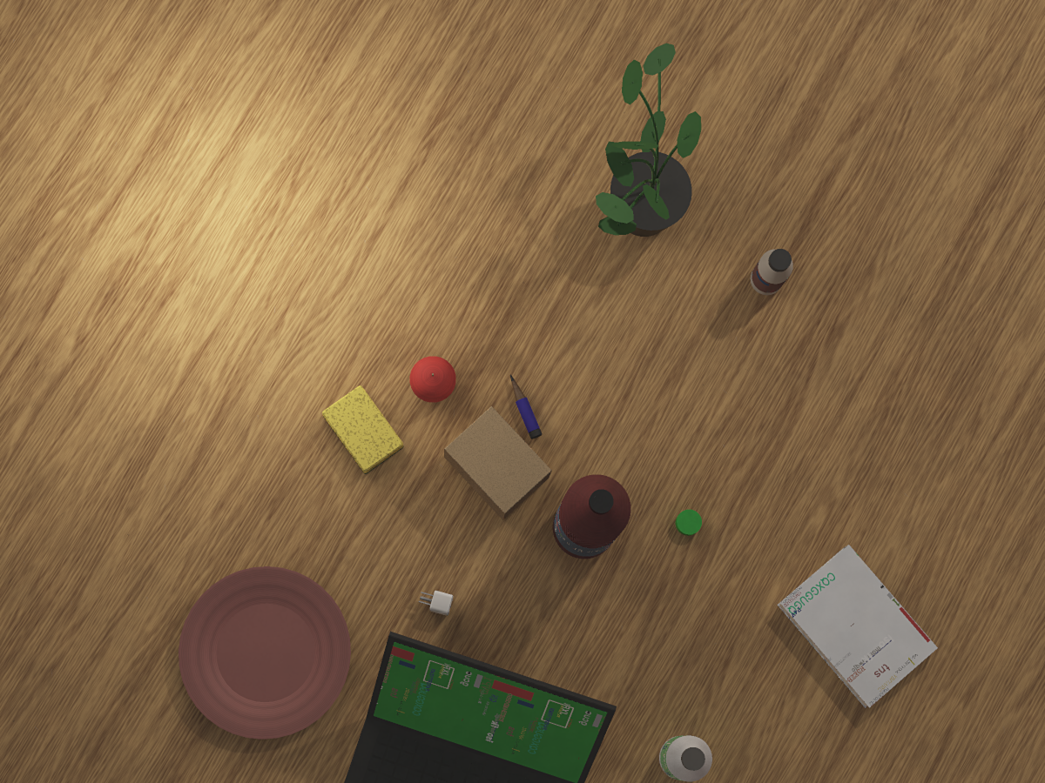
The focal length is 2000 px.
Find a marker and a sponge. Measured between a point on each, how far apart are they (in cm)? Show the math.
Marker: pixel (526, 411), depth ≈ 279.6 cm
Sponge: pixel (362, 429), depth ≈ 277.2 cm
Offset across the image ≈ 22.8 cm
Depth offset = 279.6 - 277.2 = 2.4 cm
Straight-line distance = sqrt(offset across the image^2 + depth offset^2) = sqrt(22.8^2 + 2.4^2) = 22.9 cm
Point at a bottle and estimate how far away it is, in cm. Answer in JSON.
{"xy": [685, 758], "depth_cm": 260.0}
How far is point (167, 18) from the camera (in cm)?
289.2
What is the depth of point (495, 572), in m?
2.773
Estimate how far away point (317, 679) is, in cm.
272.9
